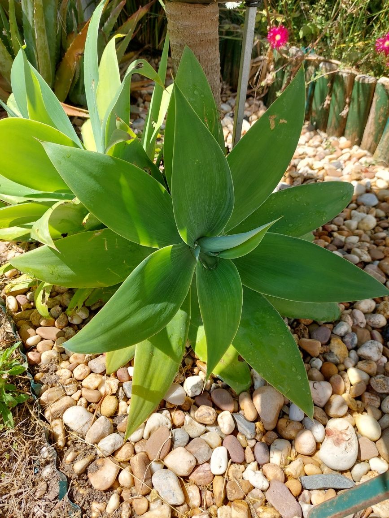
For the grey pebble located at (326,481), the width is 0.02 meters.
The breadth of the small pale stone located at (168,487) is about 0.03 meters.
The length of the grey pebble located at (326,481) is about 0.08 meters.
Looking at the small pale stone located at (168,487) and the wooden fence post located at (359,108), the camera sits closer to the small pale stone.
